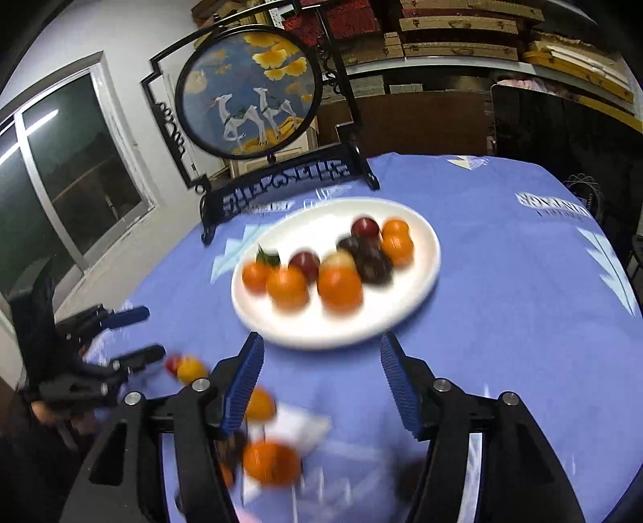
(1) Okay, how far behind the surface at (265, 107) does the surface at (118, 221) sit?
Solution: Approx. 59.7 cm
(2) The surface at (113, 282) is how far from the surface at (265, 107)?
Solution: Approx. 120.4 cm
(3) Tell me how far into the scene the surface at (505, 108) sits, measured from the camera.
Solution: Approx. 62.4 cm
